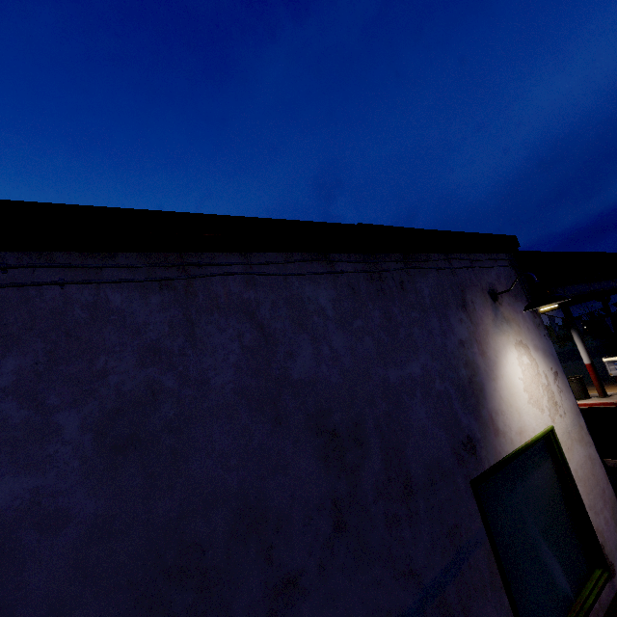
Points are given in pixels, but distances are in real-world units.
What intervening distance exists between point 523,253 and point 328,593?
486 centimetres

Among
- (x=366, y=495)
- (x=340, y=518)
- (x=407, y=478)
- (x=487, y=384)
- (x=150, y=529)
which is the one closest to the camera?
(x=150, y=529)

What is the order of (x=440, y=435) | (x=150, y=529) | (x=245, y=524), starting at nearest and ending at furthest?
(x=150, y=529) → (x=245, y=524) → (x=440, y=435)

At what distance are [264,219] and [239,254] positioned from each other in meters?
0.36

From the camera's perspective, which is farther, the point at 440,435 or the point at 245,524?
the point at 440,435

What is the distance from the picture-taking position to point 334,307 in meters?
2.63

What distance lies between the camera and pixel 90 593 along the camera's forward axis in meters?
1.41

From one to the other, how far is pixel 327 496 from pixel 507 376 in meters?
2.68

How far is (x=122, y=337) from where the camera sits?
1791 mm

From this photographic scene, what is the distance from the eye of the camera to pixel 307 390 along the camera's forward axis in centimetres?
226

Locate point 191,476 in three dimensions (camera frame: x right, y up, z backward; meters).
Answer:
(-0.66, -0.95, -1.75)

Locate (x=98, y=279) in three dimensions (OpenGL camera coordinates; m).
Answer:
(-1.24, 0.17, -1.82)

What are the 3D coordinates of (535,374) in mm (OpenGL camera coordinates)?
(2859, -832, -3885)

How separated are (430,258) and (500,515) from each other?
2.63 metres

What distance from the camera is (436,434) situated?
9.04ft

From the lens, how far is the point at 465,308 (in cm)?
357

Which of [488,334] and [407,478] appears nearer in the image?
[407,478]

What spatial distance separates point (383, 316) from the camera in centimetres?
288

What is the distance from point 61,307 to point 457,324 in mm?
3463

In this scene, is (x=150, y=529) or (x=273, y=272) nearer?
(x=150, y=529)

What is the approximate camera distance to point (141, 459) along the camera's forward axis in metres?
1.66

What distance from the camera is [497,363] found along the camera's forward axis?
3555 millimetres

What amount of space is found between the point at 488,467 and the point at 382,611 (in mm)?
1610
